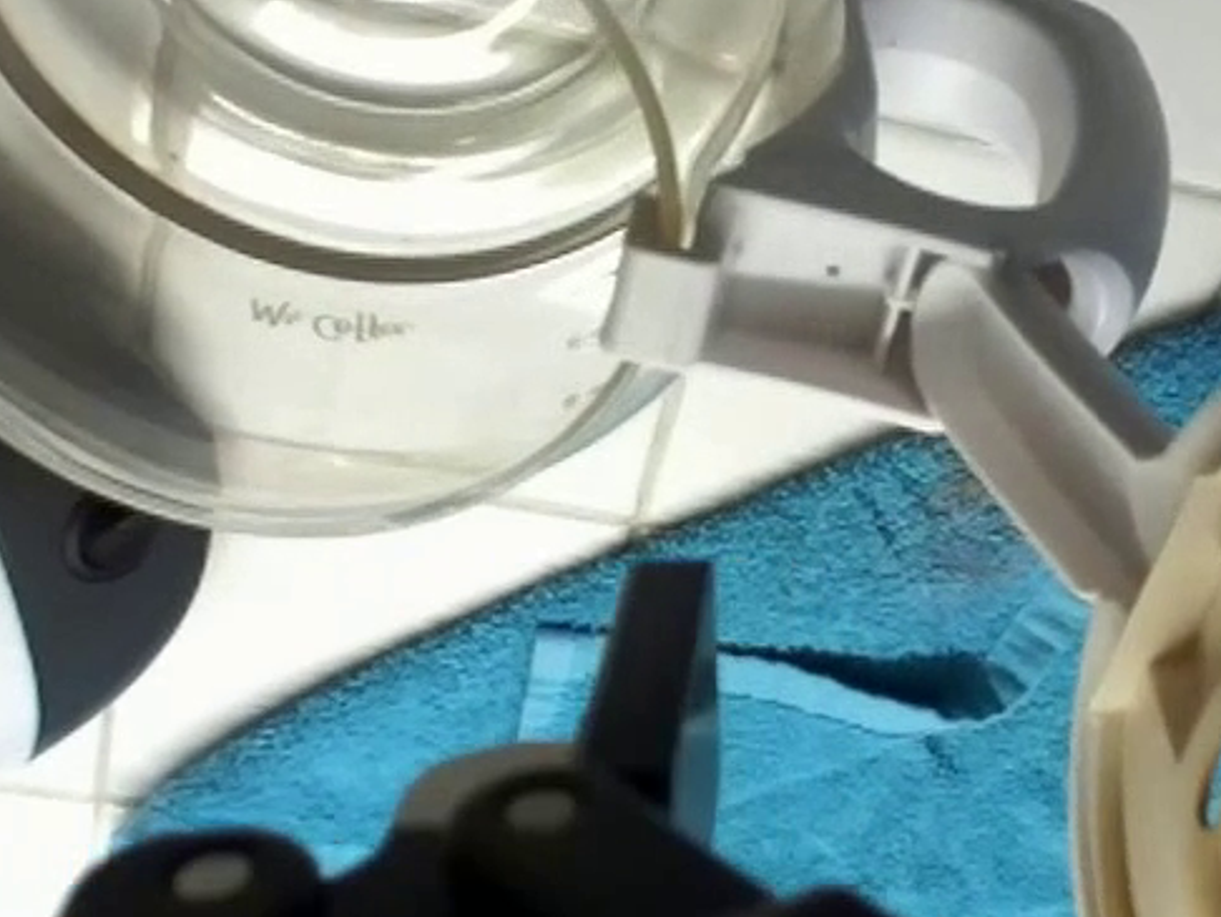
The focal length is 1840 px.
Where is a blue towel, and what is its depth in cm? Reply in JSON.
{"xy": [895, 641], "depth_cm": 44.9}
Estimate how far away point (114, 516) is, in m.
0.378
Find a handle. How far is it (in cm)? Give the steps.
Pixel: (785, 290)
Endpoints: (759, 143), (1152, 274)
Span in pixels = √((1152 - 759)² + (274 - 143)²) = 414 px
Physical span ≈ 5.8 cm
Distance from the camera = focal length × physical span / span in pixels = 1840 × 5.8 / 414 = 25.8 cm
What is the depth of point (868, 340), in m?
0.250
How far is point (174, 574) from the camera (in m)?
0.404
